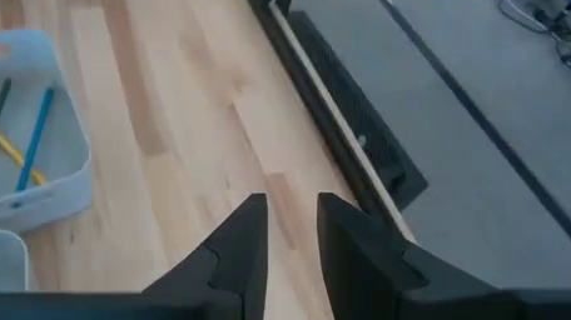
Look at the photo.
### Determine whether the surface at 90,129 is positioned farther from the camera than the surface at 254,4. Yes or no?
no

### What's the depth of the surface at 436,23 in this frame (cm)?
239.3 centimeters

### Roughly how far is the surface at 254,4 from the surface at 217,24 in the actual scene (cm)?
7.7 centimeters

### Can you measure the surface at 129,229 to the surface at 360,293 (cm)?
36.4 centimeters

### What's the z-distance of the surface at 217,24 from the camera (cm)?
59.9 centimeters

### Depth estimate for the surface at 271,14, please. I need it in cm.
62.0 centimeters

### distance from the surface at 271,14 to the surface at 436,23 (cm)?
206.8 centimeters

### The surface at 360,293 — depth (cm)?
8.5 centimeters

